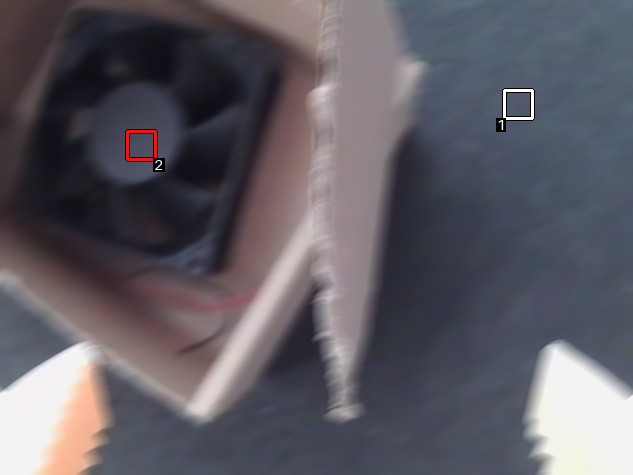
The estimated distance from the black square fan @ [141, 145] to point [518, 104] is 15.8 centimetres.
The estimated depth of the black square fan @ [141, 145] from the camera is 27.2 centimetres.
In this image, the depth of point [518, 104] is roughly 28.7 centimetres.
